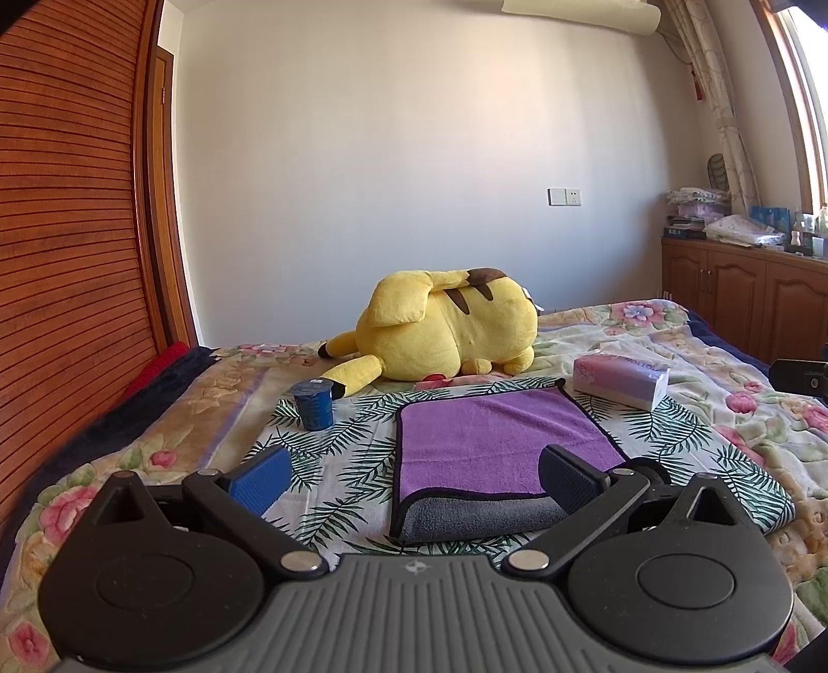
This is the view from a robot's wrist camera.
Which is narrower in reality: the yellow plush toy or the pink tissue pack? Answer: The pink tissue pack
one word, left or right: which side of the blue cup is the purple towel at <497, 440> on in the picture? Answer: Right
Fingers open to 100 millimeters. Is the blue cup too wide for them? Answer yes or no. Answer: No
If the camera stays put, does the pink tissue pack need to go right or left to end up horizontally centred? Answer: Left
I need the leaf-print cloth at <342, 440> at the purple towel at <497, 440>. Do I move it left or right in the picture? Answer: Right
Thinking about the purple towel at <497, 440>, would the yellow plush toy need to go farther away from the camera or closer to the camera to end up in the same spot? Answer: Closer
